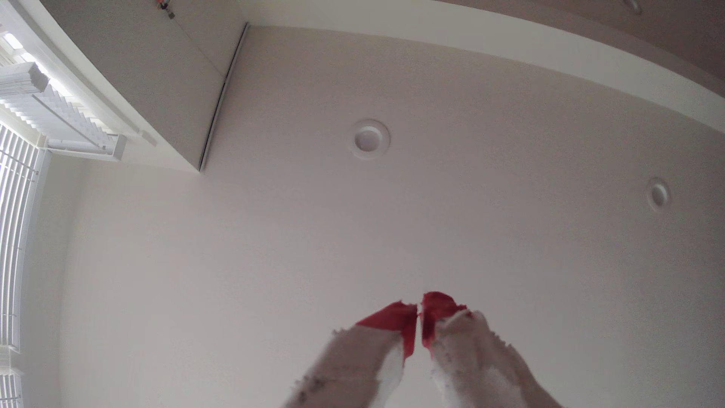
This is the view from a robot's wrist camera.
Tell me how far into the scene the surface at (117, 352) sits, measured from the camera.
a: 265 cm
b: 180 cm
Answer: b
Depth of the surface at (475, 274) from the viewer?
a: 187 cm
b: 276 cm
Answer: a
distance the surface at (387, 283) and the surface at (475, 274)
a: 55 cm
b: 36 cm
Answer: b
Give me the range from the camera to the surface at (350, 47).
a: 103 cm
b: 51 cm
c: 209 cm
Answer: c
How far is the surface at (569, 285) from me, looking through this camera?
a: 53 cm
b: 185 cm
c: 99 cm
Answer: b
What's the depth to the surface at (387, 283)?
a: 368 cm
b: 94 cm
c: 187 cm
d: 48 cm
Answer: c
